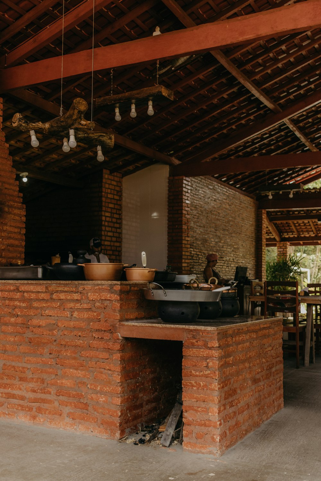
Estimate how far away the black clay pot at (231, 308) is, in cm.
409.0
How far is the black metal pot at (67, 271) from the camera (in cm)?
379.7
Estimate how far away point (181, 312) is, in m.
3.365
